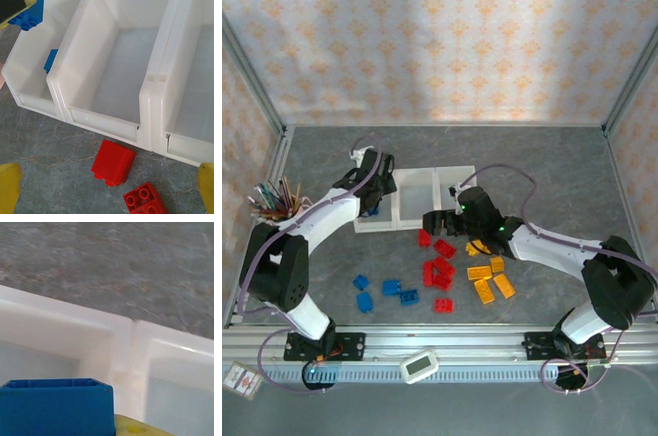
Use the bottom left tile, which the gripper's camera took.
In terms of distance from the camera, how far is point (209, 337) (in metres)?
0.278

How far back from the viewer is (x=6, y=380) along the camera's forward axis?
0.665 feet

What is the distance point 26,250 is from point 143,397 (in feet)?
0.537

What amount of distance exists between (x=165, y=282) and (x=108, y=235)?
6.9cm

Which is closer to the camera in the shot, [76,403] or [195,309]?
[76,403]

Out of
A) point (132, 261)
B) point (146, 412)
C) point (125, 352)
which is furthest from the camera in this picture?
point (132, 261)

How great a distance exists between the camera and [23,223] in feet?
0.827

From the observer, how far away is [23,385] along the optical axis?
8.3 centimetres

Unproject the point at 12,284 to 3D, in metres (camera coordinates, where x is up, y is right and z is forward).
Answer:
(0.037, -0.078, 0.230)

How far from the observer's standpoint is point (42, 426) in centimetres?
7.4

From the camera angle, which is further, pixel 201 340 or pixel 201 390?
pixel 201 390

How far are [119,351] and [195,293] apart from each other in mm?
159

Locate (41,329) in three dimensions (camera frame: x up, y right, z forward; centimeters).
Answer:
(0.0, -3.9, 16.8)

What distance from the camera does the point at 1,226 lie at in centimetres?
24.4

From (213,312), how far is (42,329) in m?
0.181

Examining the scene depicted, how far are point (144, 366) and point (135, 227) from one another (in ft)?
0.588

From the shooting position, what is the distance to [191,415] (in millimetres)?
244

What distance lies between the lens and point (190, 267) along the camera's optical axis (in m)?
0.297

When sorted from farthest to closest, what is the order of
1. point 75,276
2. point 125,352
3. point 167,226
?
point 167,226 → point 75,276 → point 125,352

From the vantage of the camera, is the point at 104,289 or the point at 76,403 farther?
the point at 104,289

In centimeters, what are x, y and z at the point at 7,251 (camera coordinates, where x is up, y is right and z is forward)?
(6.7, -8.6, 23.8)

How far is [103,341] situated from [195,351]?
51 mm

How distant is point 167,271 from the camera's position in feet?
0.939
